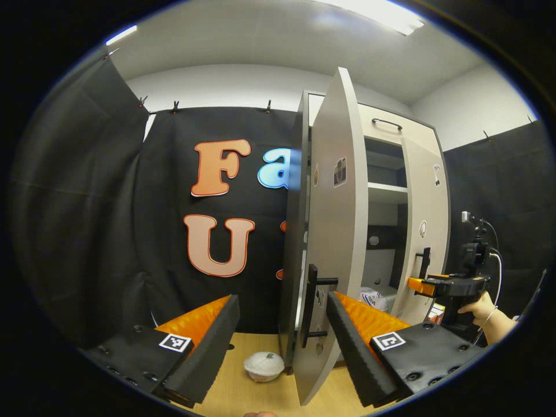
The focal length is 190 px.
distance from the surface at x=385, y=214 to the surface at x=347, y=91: 27.1 in
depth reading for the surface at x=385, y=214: 28.3 in
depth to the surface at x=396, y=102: 77.0 in
